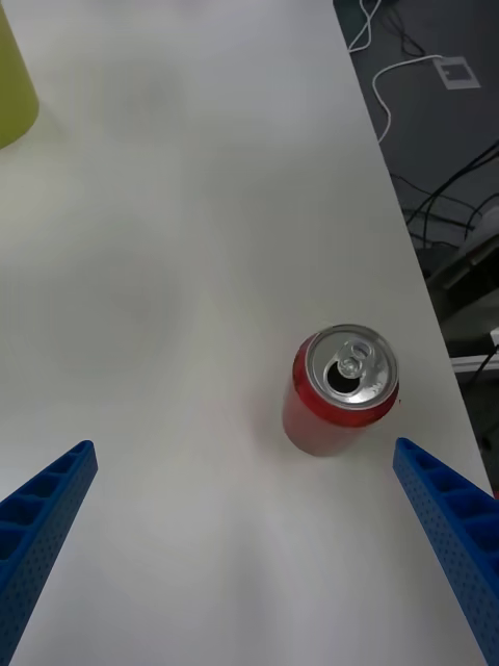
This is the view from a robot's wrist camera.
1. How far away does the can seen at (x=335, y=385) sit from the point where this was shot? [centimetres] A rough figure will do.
24 centimetres.
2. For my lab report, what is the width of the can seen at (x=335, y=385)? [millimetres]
61 millimetres.
